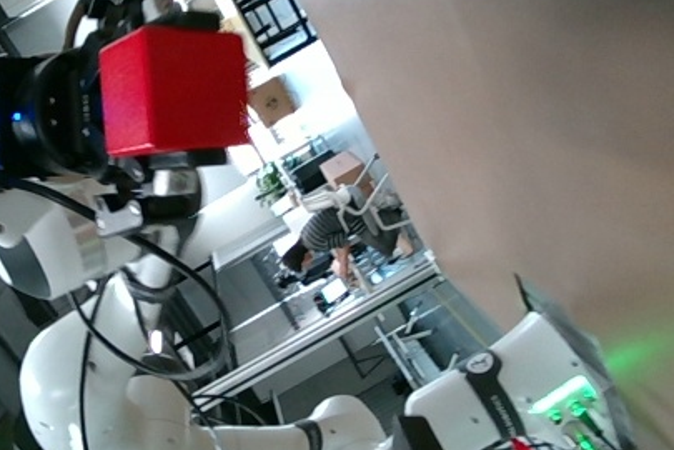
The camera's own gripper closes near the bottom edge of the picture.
To line up with the red block seen at (172, 82), the gripper must shift left.
The along-axis distance from the fingertips to the red block seen at (172, 82) works out to 117 mm.
